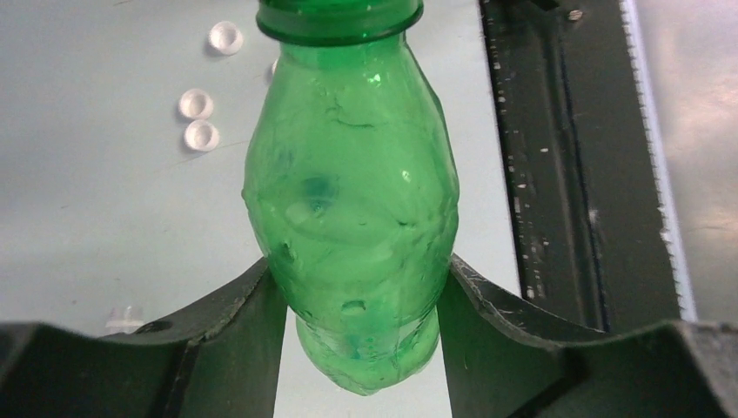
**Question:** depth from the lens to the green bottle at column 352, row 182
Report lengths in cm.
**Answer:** 8.4

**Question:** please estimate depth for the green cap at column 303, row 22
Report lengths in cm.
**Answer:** 6.9

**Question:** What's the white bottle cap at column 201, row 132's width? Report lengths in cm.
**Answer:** 3.7

